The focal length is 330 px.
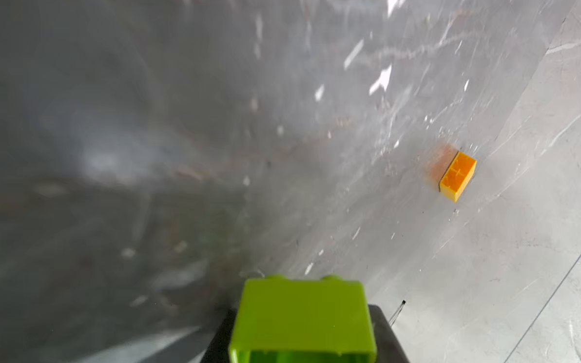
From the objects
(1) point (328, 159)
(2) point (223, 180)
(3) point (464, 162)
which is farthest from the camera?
(3) point (464, 162)

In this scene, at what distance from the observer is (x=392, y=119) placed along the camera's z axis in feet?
0.380

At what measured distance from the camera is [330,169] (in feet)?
0.323

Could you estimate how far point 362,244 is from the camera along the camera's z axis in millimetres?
177

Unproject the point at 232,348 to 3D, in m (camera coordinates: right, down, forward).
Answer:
(-0.012, 0.032, 0.072)

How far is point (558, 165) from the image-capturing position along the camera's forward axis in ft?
1.653

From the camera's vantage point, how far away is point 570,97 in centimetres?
48.3

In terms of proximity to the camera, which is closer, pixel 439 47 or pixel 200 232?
pixel 200 232

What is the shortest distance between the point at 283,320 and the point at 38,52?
6.4cm

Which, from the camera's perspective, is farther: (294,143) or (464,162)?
(464,162)

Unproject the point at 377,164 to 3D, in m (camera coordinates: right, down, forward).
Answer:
(0.034, -0.007, 0.128)

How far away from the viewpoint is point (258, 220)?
8.2cm

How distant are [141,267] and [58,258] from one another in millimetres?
15

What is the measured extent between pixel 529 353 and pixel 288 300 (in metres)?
0.668

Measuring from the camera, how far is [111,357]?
2.69 inches

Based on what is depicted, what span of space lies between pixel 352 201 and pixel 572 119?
557 mm

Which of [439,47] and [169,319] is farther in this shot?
[439,47]

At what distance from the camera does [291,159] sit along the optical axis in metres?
0.079

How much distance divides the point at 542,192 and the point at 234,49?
63.1 centimetres

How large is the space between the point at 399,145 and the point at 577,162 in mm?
531

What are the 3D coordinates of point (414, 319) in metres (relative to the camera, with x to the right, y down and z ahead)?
(0.249, 0.253, 0.673)

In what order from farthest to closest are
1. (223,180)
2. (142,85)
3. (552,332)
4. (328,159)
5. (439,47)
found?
1. (552,332)
2. (439,47)
3. (328,159)
4. (223,180)
5. (142,85)

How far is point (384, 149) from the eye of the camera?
0.411 ft
